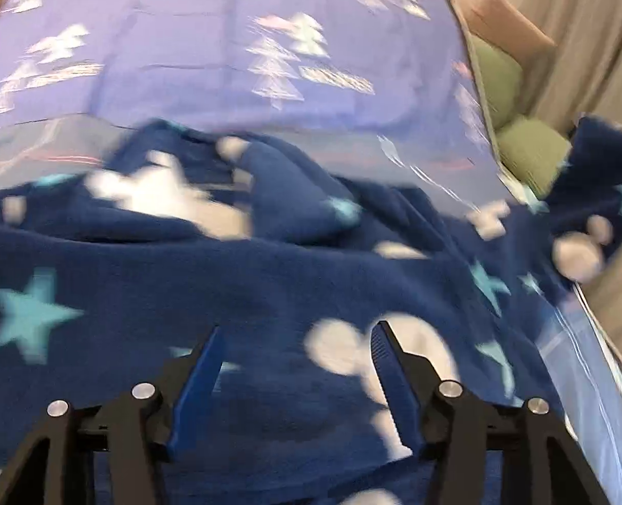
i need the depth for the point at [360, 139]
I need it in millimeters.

565 millimeters

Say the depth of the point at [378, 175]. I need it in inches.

17.7 inches

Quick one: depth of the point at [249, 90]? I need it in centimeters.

52.2 centimeters

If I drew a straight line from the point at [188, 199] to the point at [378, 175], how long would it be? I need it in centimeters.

32.0 centimeters

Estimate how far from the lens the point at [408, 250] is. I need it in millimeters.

240 millimeters

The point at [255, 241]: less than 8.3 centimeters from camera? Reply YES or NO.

NO

